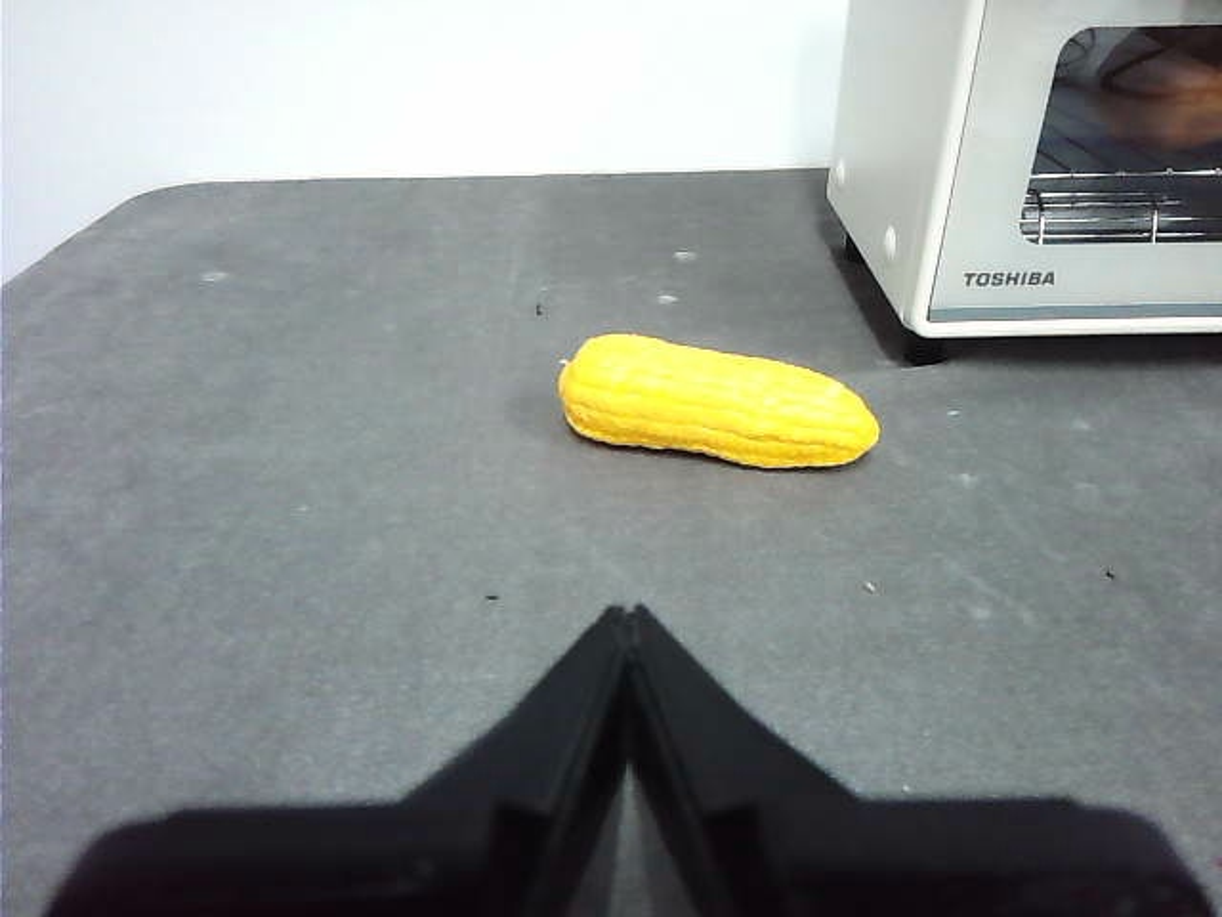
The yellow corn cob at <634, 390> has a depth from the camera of 0.36m.
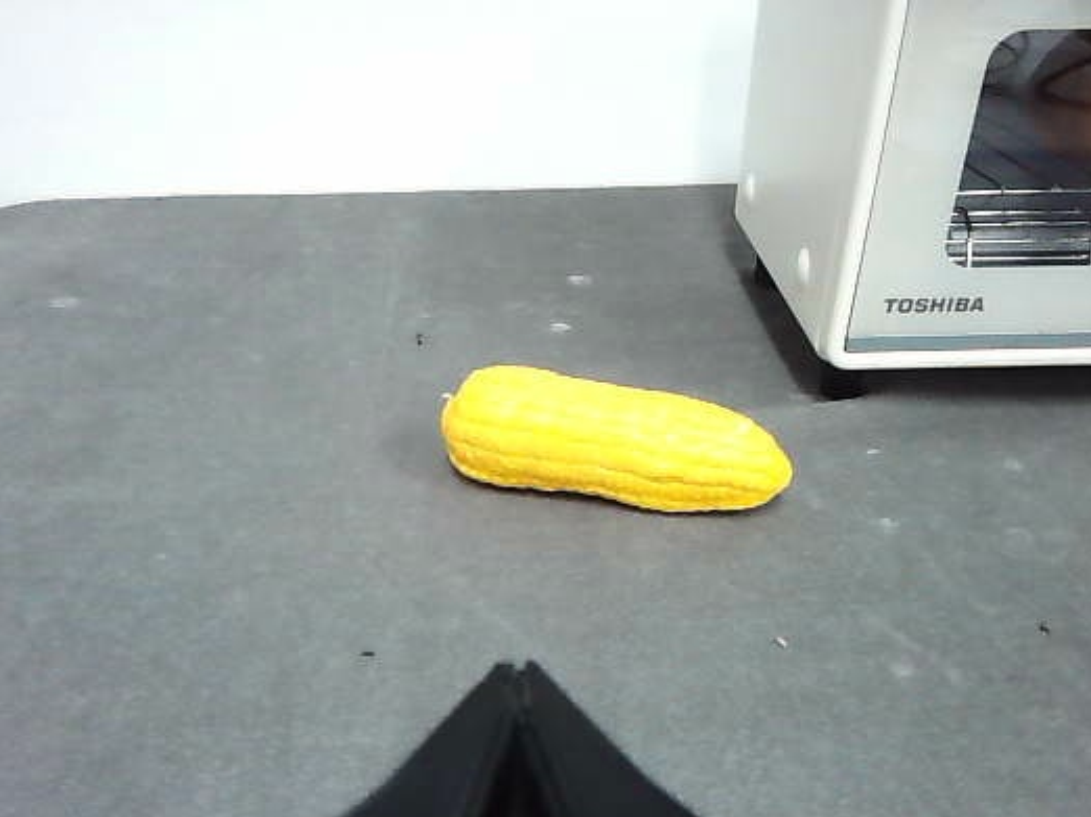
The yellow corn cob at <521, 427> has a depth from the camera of 0.36m.
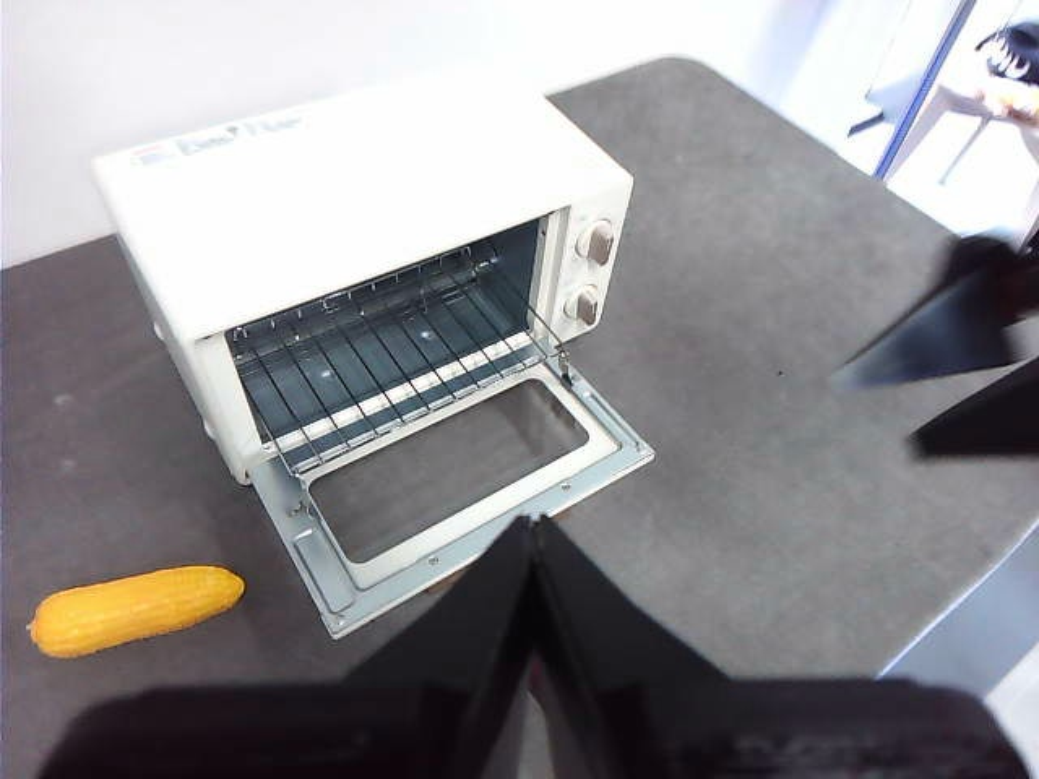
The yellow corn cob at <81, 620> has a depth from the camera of 0.50m.
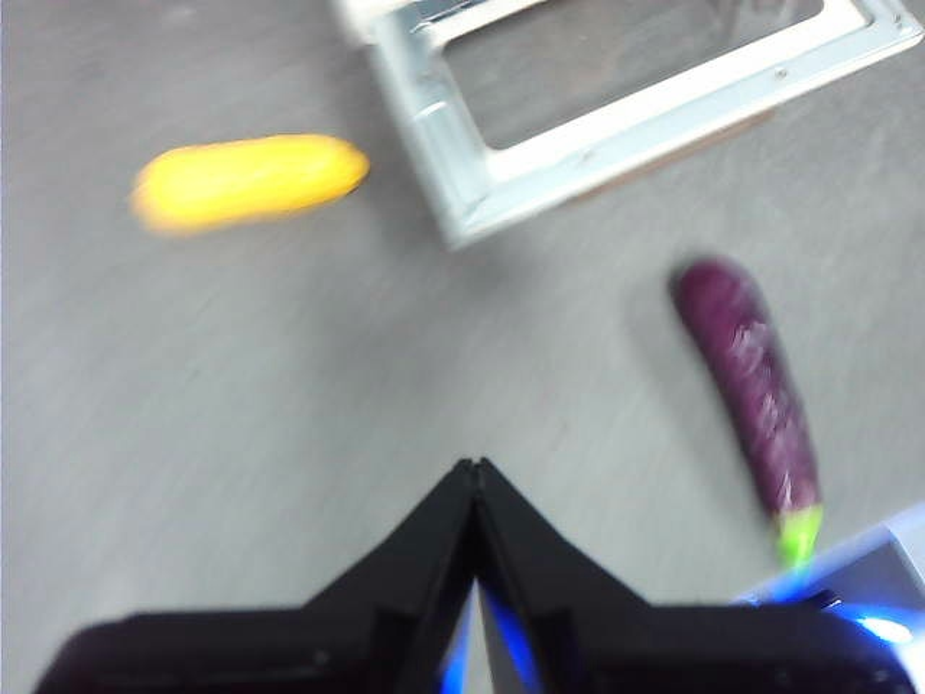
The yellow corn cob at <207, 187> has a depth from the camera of 0.41m.
